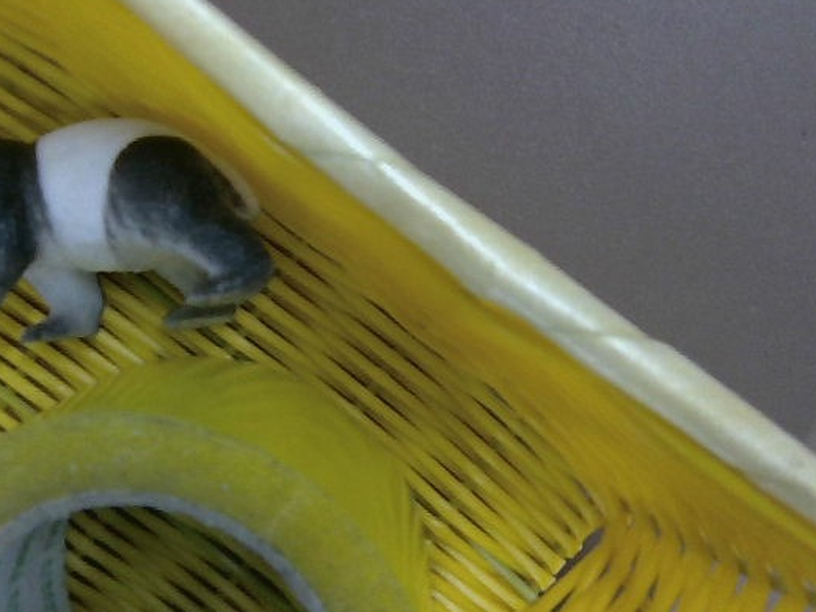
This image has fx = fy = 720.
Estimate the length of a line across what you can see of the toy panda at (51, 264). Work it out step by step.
True span ≈ 4.4 cm
Endpoints: (40, 139), (58, 336)
Span in the image = √((58 - 40)² + (336 - 139)²) = 198 px
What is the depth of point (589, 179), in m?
0.174
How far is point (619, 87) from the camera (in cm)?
17.1
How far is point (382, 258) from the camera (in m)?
0.134
